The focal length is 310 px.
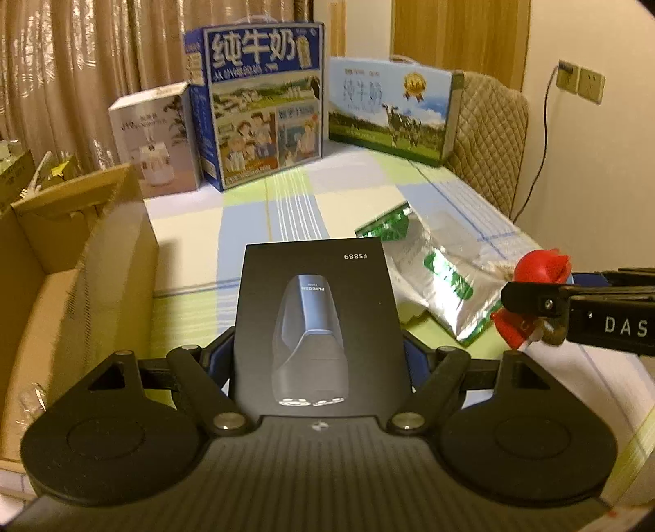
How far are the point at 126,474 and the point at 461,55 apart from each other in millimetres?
945

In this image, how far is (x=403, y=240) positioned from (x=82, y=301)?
0.311 meters

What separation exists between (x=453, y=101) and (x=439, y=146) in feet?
0.328

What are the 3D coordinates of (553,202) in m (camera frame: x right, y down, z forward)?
(0.737, -0.180, 0.745)

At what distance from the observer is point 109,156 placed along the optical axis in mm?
1274

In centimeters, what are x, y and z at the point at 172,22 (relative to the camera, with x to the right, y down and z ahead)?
(-68.2, -109.9, 96.6)

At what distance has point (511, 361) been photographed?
0.076 meters

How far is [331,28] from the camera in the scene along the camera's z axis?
88.1cm

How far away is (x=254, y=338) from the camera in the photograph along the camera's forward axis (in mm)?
120

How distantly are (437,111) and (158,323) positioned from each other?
0.573 meters

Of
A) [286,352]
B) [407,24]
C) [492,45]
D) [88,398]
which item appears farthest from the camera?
[492,45]

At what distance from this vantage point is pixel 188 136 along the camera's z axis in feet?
1.437

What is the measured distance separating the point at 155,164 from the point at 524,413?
54.9 cm

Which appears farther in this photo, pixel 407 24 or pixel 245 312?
pixel 407 24

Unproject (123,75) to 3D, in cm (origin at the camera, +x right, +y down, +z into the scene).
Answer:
(-92.9, -87.2, 101.9)

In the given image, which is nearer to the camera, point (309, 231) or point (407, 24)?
point (309, 231)

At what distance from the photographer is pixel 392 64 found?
50.2 centimetres

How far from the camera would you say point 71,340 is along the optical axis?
0.121 m

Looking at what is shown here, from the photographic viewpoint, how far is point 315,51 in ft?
1.470

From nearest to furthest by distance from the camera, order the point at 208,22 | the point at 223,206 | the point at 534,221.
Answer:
the point at 223,206
the point at 534,221
the point at 208,22

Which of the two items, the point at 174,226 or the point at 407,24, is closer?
the point at 174,226

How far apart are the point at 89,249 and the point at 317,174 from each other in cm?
43.5

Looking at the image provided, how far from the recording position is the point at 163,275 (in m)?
0.340
